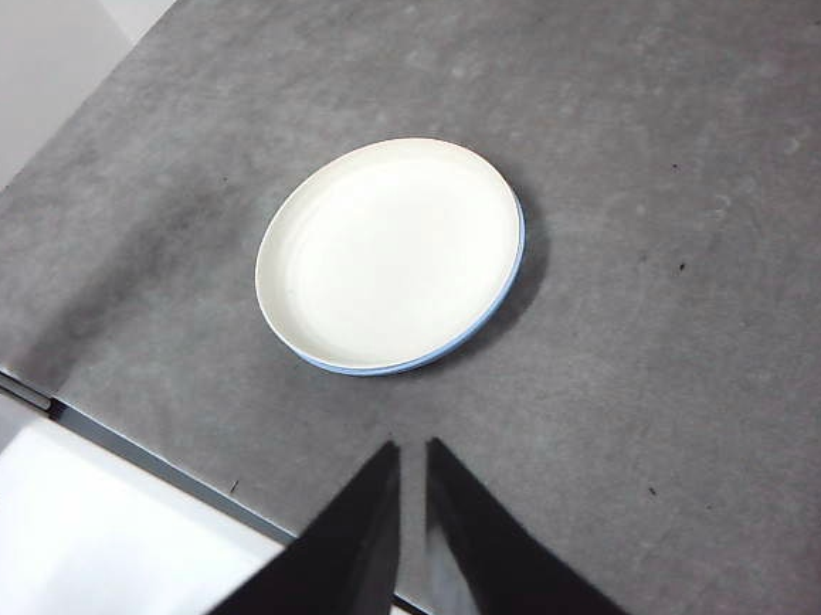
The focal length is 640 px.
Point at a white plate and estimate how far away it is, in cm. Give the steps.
Pixel: (390, 254)
Endpoints: (295, 351), (485, 160)
Size in pixels = sqrt((485 - 295)^2 + (351 - 160)^2) = 269 px
Physical size: about 19.8 cm
Distance from the camera = focal length * physical size / size in pixels = 640 * 19.8 / 269 = 47.1 cm
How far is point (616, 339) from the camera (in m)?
0.399
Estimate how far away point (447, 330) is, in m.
0.434
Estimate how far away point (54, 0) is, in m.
1.336
